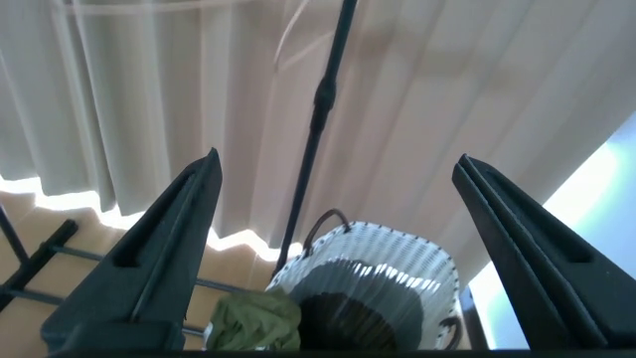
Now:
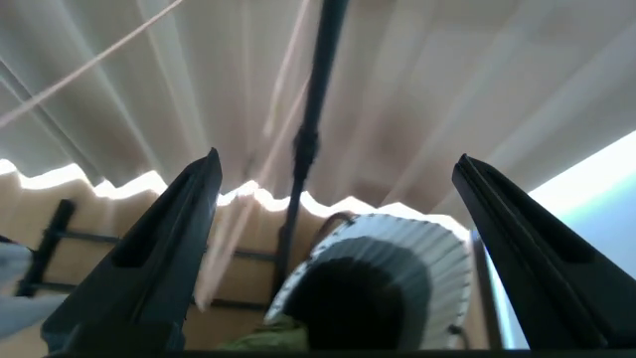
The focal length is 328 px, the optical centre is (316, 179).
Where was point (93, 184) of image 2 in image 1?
[103, 210]
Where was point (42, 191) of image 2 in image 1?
[52, 212]
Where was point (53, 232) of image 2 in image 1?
[49, 245]
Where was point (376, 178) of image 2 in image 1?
hidden
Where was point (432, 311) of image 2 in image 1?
[425, 329]
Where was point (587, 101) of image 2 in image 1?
[539, 142]
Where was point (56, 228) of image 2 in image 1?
[54, 242]
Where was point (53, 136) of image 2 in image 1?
[90, 147]
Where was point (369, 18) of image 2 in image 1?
[364, 60]
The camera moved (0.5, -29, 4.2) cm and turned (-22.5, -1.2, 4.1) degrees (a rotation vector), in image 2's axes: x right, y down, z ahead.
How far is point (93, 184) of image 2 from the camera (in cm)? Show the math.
Match in image 1: (103, 210)
Lens distortion: small
With the camera's turn undone = (103, 210) rotated by (22.5, 1.2, -4.1) degrees = (104, 94)
Parallax in y = 94 - 184 = -90 px
Pixels from centre = 94 - 179 = -85 px
Depth = (focal length * move down - pixels from centre * move ahead) / parallax = (328 * (-29) - (-85) * 4.2) / (-90) = (-9512 - (-357)) / (-90) = -9155 / (-90) = 101.7 cm
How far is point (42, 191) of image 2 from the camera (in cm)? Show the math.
Match in image 1: (52, 212)
Lens distortion: small
With the camera's turn undone = (52, 212) rotated by (22.5, 1.2, -4.1) degrees = (55, 100)
Parallax in y = 100 - 191 = -91 px
Pixels from centre = 100 - 179 = -79 px
Depth = (focal length * move down - pixels from centre * move ahead) / parallax = (328 * (-29) - (-79) * 4.2) / (-91) = (-9512 - (-331.8)) / (-91) = -9180.2 / (-91) = 100.9 cm
